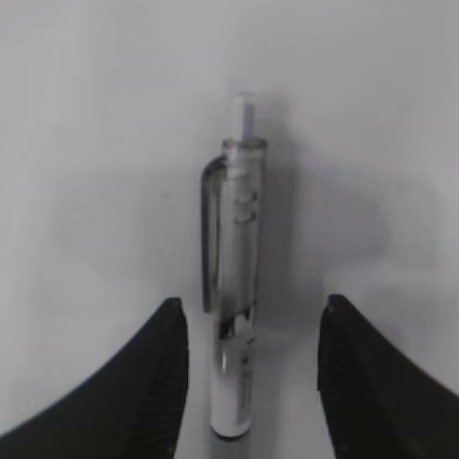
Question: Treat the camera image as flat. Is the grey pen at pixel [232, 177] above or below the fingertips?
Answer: above

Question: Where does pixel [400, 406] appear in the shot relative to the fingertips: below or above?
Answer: below

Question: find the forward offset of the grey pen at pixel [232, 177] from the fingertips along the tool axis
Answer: 0.006 metres

